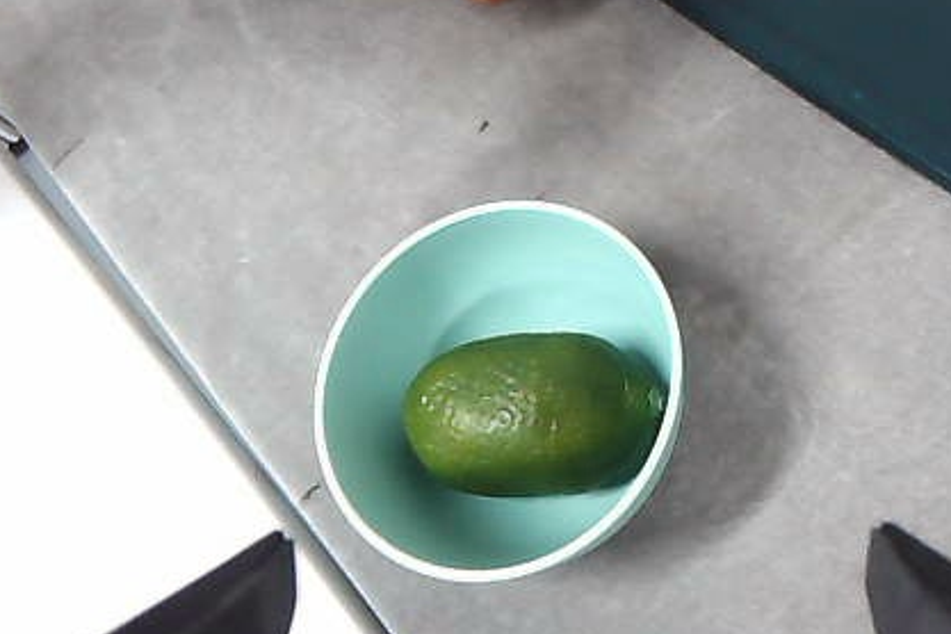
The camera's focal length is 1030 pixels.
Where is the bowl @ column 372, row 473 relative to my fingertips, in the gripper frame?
left 0.067 m, then down 0.094 m, then forward 0.183 m

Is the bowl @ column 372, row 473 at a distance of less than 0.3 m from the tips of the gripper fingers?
yes

